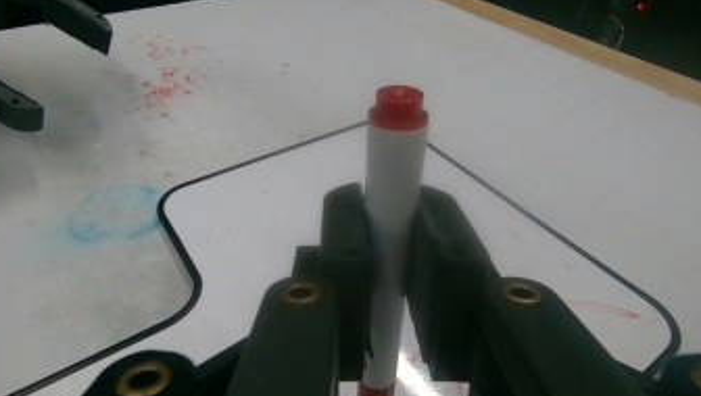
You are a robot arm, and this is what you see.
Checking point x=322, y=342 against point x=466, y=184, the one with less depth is point x=322, y=342.
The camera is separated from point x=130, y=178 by 25 centimetres.
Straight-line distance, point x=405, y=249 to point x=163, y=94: 29 centimetres.
